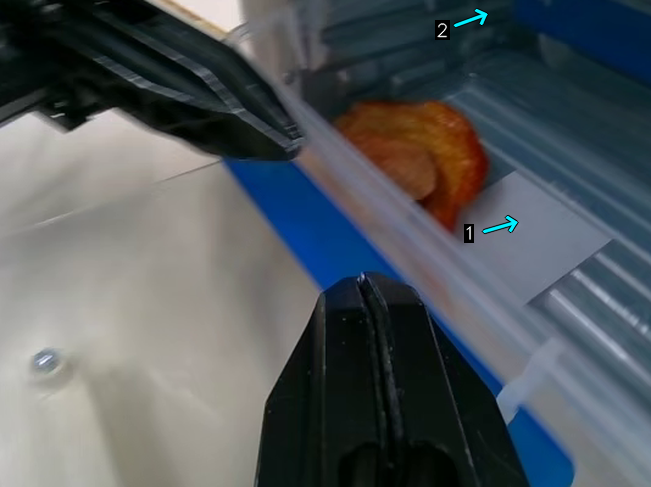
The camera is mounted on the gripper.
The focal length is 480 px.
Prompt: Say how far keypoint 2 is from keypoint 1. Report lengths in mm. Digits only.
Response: 116

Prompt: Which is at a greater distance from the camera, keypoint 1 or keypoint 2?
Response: keypoint 2

